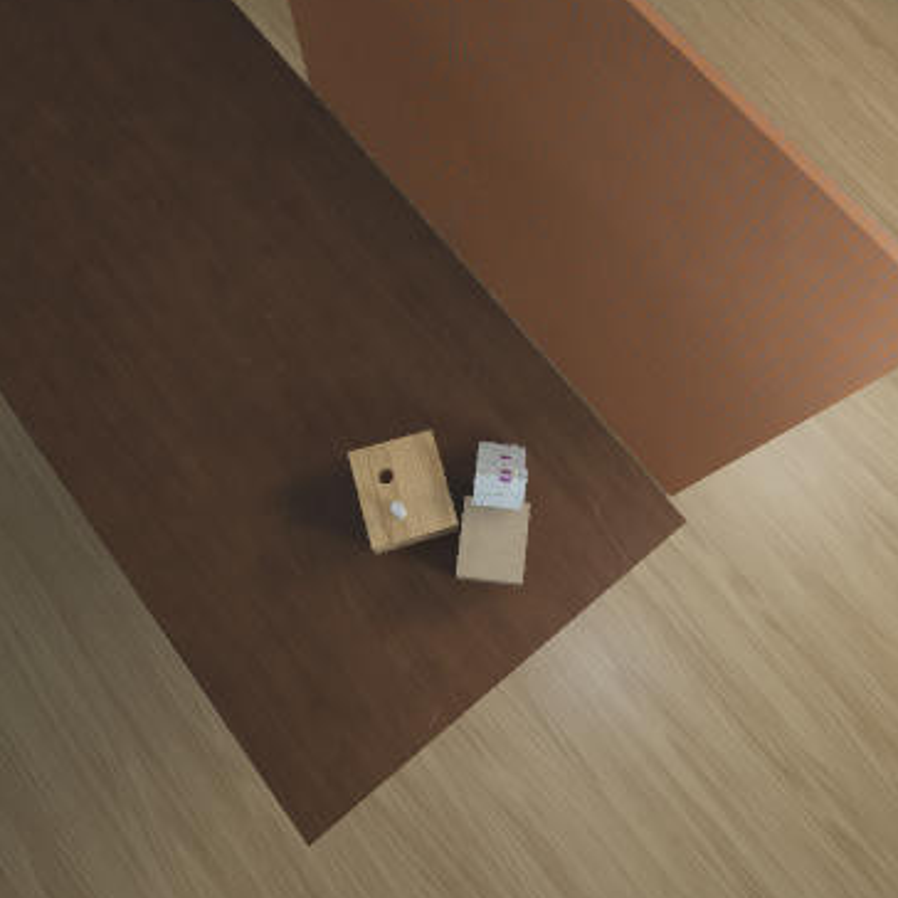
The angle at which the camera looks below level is 77 deg.
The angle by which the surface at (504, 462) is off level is 56 deg.
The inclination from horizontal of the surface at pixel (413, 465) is 0 deg.
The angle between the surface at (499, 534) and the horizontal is 0 deg.
